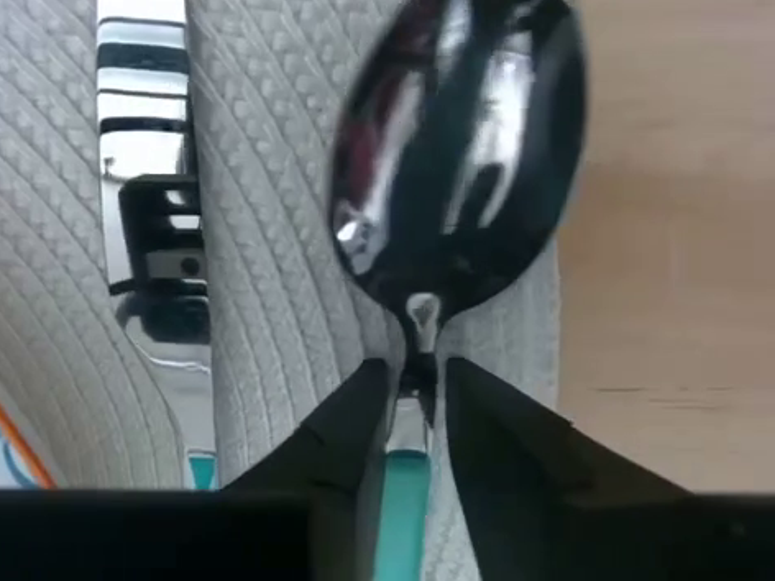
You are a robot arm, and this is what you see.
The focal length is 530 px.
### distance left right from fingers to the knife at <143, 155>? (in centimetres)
For the knife at <143, 155>: 4.6 centimetres to the left.

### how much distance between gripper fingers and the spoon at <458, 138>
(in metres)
About 0.052 metres.

